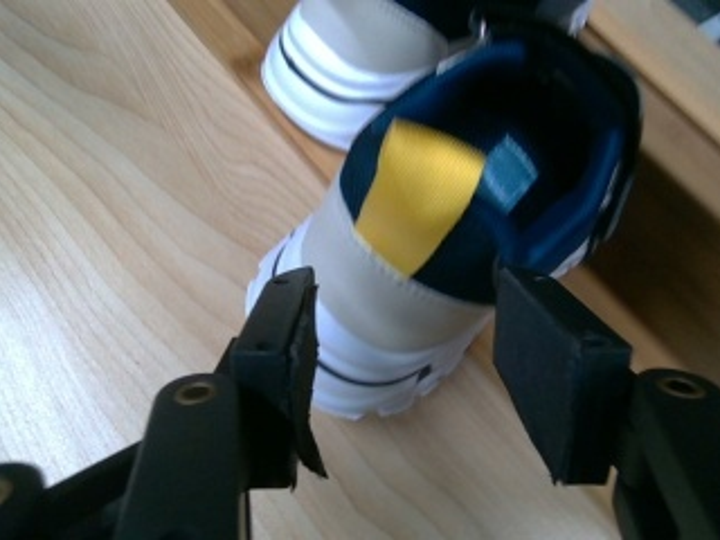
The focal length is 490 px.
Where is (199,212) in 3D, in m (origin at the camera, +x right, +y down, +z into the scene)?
(-0.074, -0.026, 0.226)

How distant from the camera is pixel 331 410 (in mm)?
182

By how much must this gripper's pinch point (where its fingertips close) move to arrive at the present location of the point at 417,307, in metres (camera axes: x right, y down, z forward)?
(0.006, 0.004, 0.028)

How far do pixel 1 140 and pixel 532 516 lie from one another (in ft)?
0.934

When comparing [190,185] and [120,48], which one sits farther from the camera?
[120,48]

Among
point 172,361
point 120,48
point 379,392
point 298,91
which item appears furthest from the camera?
point 120,48

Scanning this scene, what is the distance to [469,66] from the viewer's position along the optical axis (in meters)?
0.142

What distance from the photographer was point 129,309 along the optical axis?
0.669ft

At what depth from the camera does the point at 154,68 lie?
252 millimetres

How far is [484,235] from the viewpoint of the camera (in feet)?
0.438

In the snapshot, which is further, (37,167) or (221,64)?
(221,64)

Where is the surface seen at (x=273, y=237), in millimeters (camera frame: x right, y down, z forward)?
(-40, -15, 227)

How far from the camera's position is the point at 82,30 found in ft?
0.836

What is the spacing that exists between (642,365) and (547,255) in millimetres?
128

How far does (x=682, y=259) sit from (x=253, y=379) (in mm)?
260

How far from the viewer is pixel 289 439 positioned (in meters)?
0.075

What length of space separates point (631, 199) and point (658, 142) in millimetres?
50

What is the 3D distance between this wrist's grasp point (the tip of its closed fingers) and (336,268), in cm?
3.8

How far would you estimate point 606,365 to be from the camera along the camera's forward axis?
0.070m

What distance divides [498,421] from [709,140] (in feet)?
0.737

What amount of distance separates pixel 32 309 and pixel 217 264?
74mm

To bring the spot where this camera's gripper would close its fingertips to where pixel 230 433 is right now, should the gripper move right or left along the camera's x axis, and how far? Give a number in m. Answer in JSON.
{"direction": "left", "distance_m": 0.026}

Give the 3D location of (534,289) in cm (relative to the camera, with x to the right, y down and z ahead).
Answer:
(3.2, 0.3, 8.8)

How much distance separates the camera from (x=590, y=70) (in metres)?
0.141

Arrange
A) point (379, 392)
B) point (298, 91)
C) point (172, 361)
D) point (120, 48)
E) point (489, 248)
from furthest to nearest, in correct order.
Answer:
point (120, 48)
point (298, 91)
point (172, 361)
point (379, 392)
point (489, 248)

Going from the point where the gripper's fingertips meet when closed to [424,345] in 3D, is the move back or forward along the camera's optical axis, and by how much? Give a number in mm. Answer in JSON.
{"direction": "forward", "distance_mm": 41}

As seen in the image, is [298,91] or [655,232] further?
[655,232]
